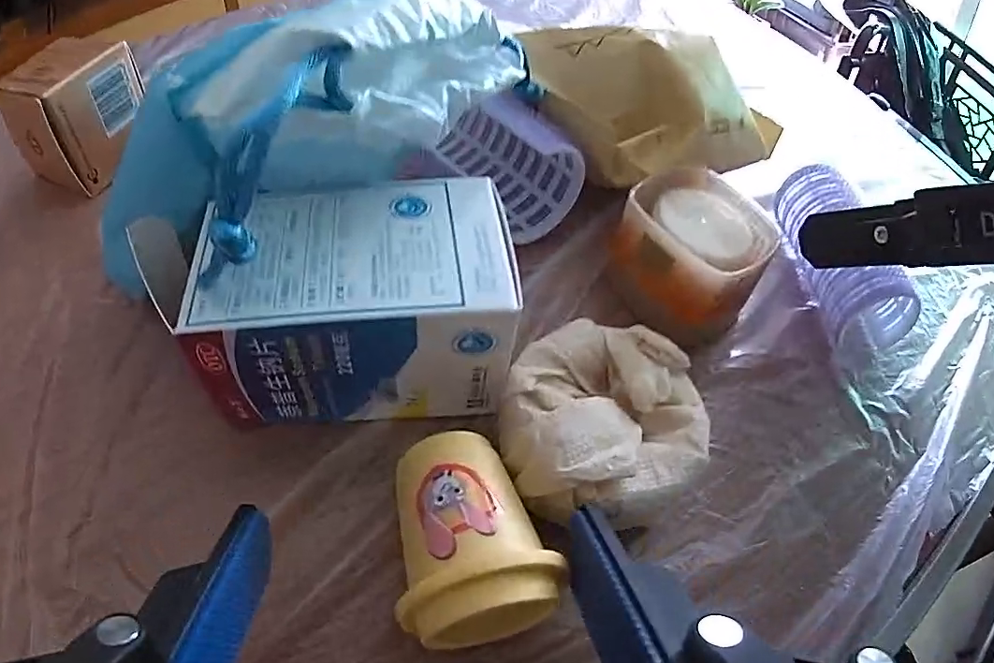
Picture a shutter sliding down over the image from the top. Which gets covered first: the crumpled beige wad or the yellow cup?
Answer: The crumpled beige wad
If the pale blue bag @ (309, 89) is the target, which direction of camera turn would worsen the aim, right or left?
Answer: Right
